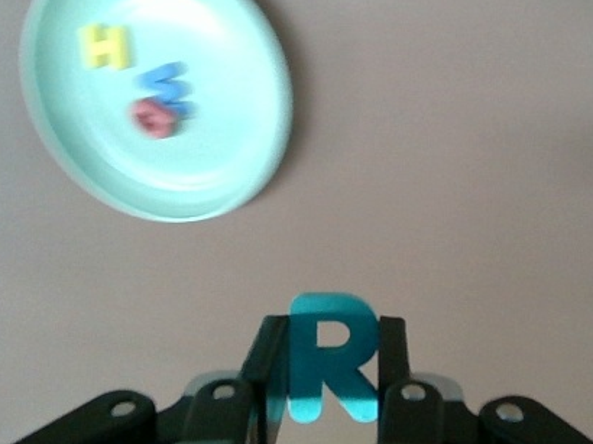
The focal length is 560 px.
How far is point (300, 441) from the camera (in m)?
0.515
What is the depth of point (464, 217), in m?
0.405
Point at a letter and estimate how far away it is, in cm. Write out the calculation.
Pixel: (104, 45)
Endpoints: (81, 46), (128, 46)
Size in the image = 128 - 81 = 47 px
Physical size: about 3.5 cm
Depth = focal length * physical size / size in the image = 560 * 3.5 / 47 = 41.7 cm
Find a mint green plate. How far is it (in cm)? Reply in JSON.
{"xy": [178, 10], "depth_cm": 38.8}
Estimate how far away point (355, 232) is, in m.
0.427
